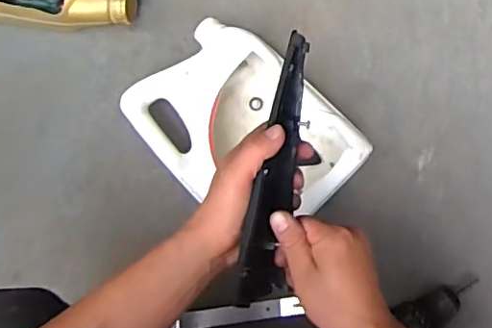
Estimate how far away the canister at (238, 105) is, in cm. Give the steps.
Opposite edges: (173, 64), (319, 208)
Actual span ≈ 28.2 cm
Apparent span = √((319 − 173)² + (208 − 64)²) = 205 px
Focal length ≈ 550 px
Depth = focal length × actual span ÷ apparent span = 550 × 28.2 ÷ 205 = 75.7 cm
